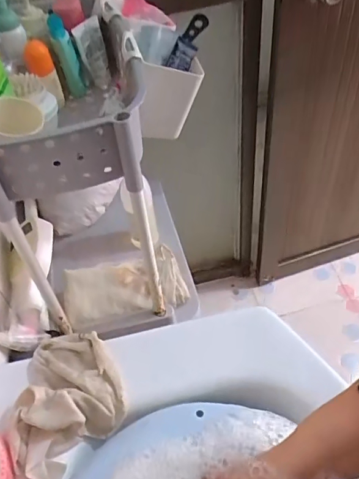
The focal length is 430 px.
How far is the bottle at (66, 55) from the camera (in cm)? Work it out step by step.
Edge pixels: (51, 12), (81, 96)
Real span: about 14.5 cm
Apparent span = sqrt((81 - 51)^2 + (96 - 12)^2) = 89 px
Depth = focal length * real span / apparent span = 430 * 14.5 / 89 = 70.1 cm
